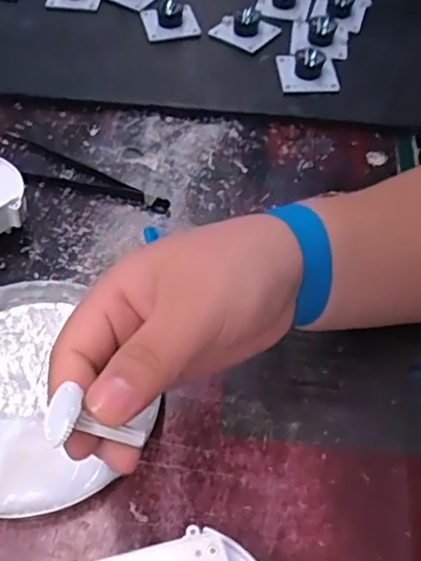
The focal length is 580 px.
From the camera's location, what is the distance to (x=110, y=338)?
0.201m

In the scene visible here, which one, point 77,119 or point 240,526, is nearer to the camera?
point 240,526

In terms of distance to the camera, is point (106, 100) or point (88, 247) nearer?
point (88, 247)

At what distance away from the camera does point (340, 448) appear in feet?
0.941

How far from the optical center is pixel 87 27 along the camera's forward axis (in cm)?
49.6

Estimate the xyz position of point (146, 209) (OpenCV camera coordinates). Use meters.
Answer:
(-0.042, -0.046, 0.377)

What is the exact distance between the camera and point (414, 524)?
0.265 m

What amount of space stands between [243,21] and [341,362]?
0.305m

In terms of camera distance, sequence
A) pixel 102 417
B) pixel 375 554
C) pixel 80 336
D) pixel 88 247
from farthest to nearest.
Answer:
pixel 88 247
pixel 375 554
pixel 80 336
pixel 102 417

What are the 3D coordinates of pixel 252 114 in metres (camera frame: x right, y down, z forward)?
(0.030, -0.119, 0.432)

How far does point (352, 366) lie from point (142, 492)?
0.132 meters

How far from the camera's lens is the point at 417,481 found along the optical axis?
10.92 inches

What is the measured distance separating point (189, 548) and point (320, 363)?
0.162m

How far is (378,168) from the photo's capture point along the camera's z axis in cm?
41.1

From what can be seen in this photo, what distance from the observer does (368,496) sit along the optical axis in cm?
27.2

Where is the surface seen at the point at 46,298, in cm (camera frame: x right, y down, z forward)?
(-9.5, 1.1, 33.2)

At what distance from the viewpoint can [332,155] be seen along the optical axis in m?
0.413

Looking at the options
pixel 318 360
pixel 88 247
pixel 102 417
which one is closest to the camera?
pixel 102 417

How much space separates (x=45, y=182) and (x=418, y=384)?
0.867ft

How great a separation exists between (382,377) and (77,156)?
24.8 cm

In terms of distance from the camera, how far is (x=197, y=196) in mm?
385

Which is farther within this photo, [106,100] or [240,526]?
[106,100]

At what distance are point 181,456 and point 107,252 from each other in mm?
138
